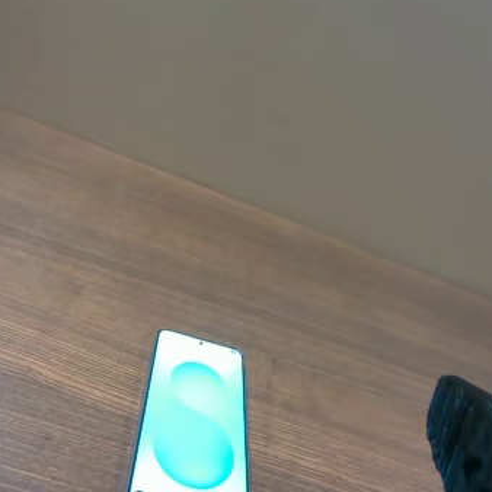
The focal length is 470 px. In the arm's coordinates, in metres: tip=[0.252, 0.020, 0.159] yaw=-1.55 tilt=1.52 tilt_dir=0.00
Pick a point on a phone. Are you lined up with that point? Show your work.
Phone: at (195, 433)
Spot straight below the gripper: below the image
Offset right in the image: about 0.056 m
Offset up in the image: about 0.130 m
Image right, in the arm's axes = (cos(yaw), sin(yaw)) = (cos(-1.55), sin(-1.55)) = (0.021, -1.000)
Image up, in the arm's axes = (-sin(yaw), cos(yaw)) = (1.000, 0.021)
Move = offset right * image right + offset up * image up = 0.056 * (0.021, -1.000) + 0.130 * (1.000, 0.021) = (0.131, -0.053) m
Goal = tip + move = (0.252, 0.020) + (0.131, -0.053) = (0.383, -0.033) m
Distance to move = sqrt(0.131^2 + (-0.053)^2) = 0.141 m
Lined up (within 0.02 m)? 0.141 >= 0.02, so no
